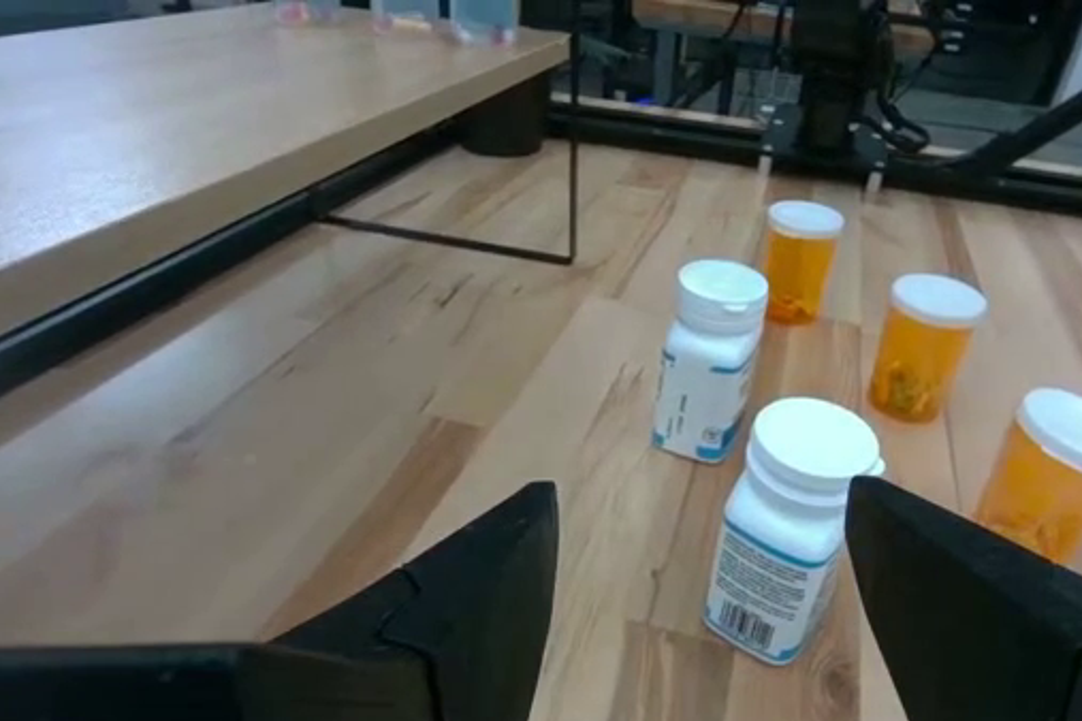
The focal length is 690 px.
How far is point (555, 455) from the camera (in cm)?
32.3
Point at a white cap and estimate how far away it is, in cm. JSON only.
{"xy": [1080, 429], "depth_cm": 25.0}
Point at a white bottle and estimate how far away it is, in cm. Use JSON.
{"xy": [814, 444], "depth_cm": 21.0}
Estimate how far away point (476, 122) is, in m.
0.666
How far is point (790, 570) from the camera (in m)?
0.213
